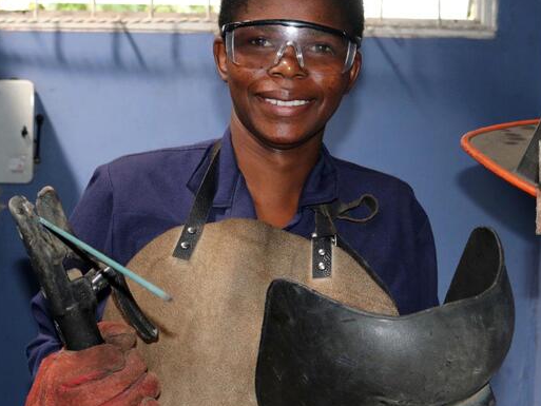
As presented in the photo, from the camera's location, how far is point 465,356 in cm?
122

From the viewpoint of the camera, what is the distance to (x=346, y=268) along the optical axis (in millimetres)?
1696

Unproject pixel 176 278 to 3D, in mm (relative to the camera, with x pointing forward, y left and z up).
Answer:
(1642, 150, -122)

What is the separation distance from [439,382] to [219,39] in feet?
2.64

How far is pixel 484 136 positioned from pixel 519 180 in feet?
0.53

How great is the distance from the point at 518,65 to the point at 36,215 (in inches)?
95.0

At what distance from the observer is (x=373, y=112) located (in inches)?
132

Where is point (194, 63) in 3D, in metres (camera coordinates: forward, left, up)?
(3.29, 0.24, 0.45)

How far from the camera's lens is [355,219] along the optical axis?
176cm

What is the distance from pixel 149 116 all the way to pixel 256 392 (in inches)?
80.5

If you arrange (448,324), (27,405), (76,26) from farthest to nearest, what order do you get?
(76,26) > (27,405) > (448,324)

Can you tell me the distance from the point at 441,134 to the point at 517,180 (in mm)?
2303

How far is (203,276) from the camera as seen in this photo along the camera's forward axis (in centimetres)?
164

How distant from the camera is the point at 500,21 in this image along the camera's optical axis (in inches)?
133

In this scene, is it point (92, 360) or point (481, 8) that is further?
point (481, 8)

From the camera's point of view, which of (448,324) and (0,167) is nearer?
(448,324)

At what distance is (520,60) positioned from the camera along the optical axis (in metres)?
3.40

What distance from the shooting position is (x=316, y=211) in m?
1.75

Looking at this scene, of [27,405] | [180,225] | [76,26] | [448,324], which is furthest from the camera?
[76,26]

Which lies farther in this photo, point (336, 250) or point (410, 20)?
point (410, 20)

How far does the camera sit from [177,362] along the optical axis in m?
1.62

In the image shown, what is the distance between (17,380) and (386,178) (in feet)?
6.28

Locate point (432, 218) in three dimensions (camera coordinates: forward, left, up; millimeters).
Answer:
(3389, -532, -52)
